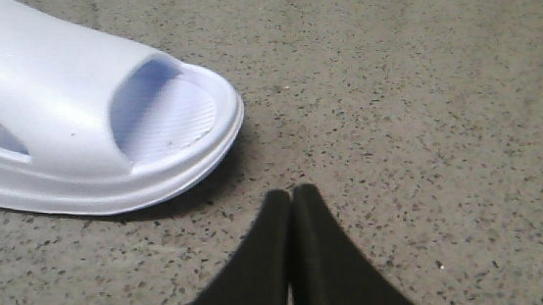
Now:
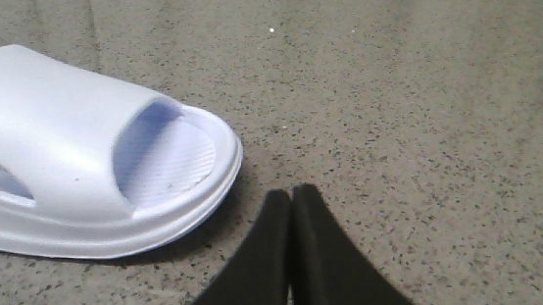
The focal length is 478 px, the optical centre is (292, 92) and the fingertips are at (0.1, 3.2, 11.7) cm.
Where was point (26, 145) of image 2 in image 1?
[20, 100]
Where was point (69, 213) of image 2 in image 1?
[66, 169]
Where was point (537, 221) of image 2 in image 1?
out of view
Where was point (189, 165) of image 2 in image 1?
[189, 122]
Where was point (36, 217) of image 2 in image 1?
[33, 172]
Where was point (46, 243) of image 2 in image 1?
[44, 199]
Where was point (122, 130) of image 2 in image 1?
[119, 87]
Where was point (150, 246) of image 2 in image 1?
[149, 202]
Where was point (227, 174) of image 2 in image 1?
[228, 131]
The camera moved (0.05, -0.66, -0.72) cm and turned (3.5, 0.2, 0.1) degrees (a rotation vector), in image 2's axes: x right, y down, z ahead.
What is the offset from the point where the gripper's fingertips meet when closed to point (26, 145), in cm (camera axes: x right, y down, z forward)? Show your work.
Same point in image 1: (20, 100)
Lens distortion: small
With the camera's turn undone = (20, 100) rotated by (-3.5, -0.2, -0.1) degrees = (17, 130)
Shift in y = 130 - 145 = -15 px
Pixels from centre = 130 - 92 = 38 px
Depth = (focal length × move down - pixels from centre × move ahead) / shift = (478 × (-0.66) - 38 × (-0.72)) / (-15) = (-315.48 - (-27.36)) / (-15) = -288.12 / (-15) = 19.2 cm
Right of the camera ≈ -10.5 cm
Down from the camera ≈ 2.1 cm
From the fingertips = (right, down, depth) - fingertips = (-10.5, 2.1, 19.2) - (0.1, 3.2, 11.7) = (-10.6, -1.1, 7.5) cm
Between the fingers? no
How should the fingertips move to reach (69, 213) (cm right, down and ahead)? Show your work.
Same point in image 1: (66, 169)
Lens distortion: small
With the camera's turn undone = (66, 169) rotated by (-3.5, -0.2, -0.1) degrees = (61, 200)
Shift in y = 200 - 213 = -13 px
Pixels from centre = 200 - 92 = 108 px
Depth = (focal length × move down - pixels from centre × move ahead) / shift = (478 × (-0.66) - 108 × (-0.72)) / (-13) = (-315.48 - (-77.76)) / (-13) = -237.72 / (-13) = 18.3 cm
Right of the camera = (x - centre x) × depth / focal length = (69 - 292) × 18.3 / 478 = -8.5 cm
Down from the camera = (y - centre y) × depth / focal length = (213 - 92) × 18.3 / 478 = 4.6 cm
From the fingertips = (right, down, depth) - fingertips = (-8.5, 4.6, 18.3) - (0.1, 3.2, 11.7) = (-8.6, 1.4, 6.6) cm
Between the fingers? no
